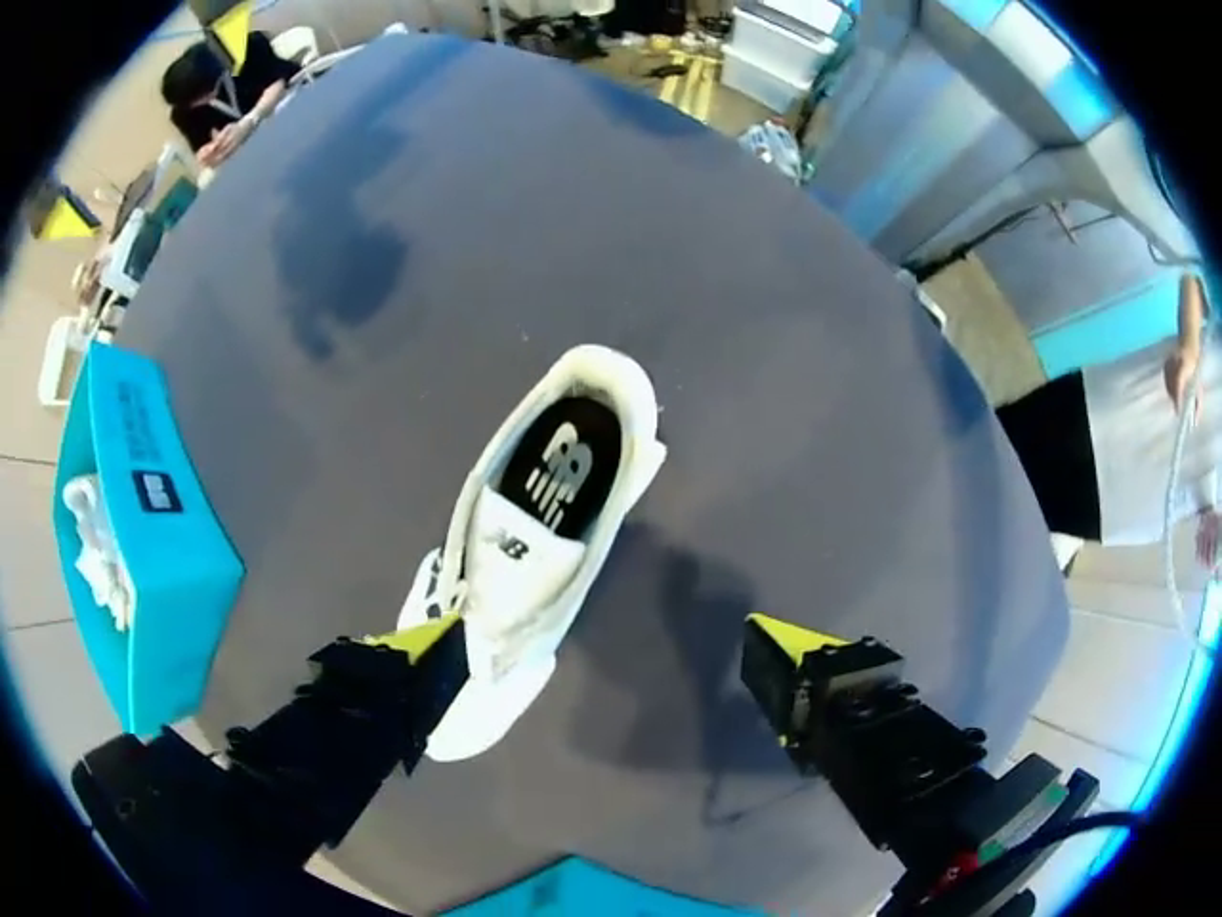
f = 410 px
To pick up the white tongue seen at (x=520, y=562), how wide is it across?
5 centimetres
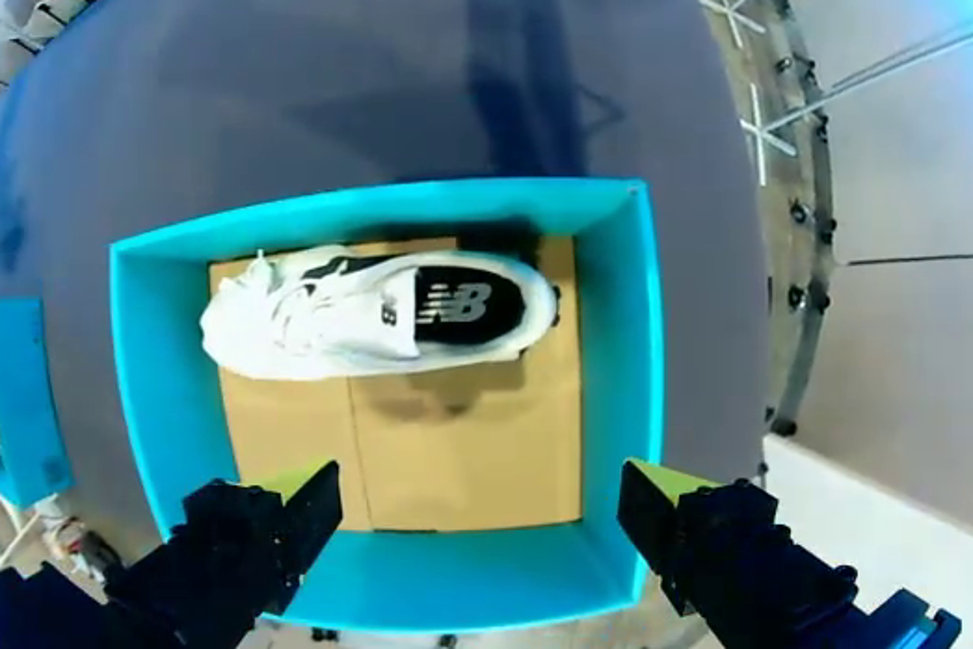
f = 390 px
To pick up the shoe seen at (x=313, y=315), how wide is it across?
7 centimetres
